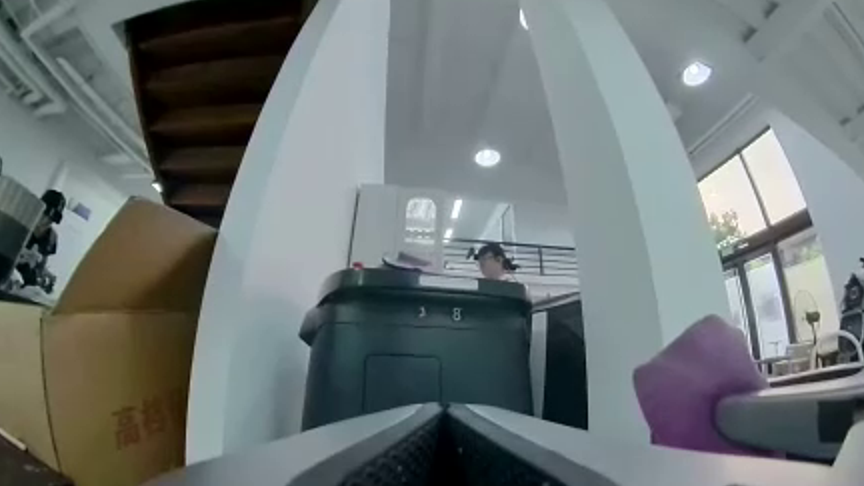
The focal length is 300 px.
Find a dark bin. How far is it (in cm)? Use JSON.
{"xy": [417, 355], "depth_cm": 60.9}
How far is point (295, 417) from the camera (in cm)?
85.2
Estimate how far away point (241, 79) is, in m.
1.41
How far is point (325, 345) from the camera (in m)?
0.61
